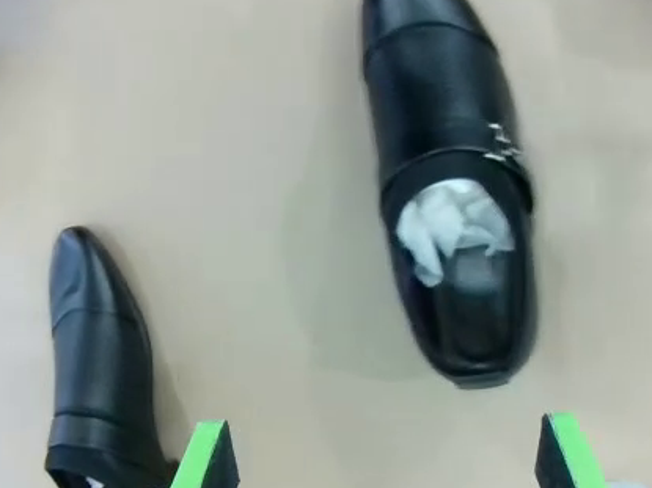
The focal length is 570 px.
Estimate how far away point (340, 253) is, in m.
0.383
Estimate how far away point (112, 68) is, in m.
0.402
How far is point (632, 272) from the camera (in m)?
0.349
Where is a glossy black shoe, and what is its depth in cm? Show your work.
Position in the image: (443, 110)
Edges: (380, 175), (520, 157)
Span in pixels = sqrt((520 - 380)**2 + (175 - 157)**2) = 141 px
Real span ~ 7.3 cm
Depth = focal length * real span / span in pixels = 570 * 7.3 / 141 = 29.5 cm
